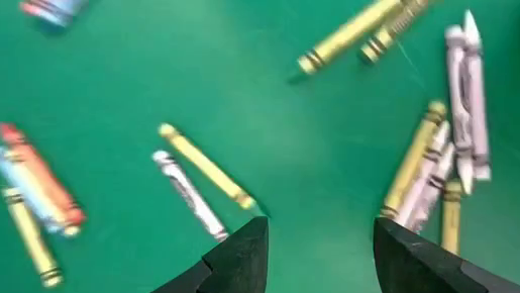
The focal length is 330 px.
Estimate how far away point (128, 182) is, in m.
0.23
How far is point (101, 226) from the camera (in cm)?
23.4
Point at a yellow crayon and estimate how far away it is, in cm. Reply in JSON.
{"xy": [46, 266], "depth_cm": 23.7}
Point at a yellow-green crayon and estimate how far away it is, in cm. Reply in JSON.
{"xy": [452, 187], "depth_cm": 18.6}
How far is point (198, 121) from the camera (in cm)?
21.7
